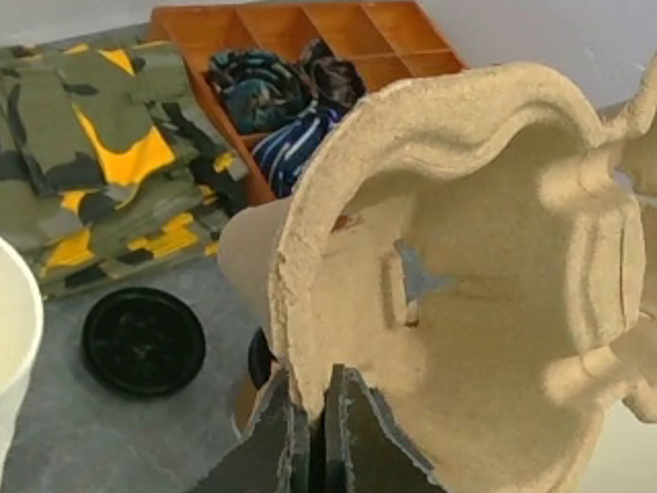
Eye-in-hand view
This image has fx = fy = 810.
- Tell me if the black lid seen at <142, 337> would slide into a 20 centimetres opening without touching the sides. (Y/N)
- Y
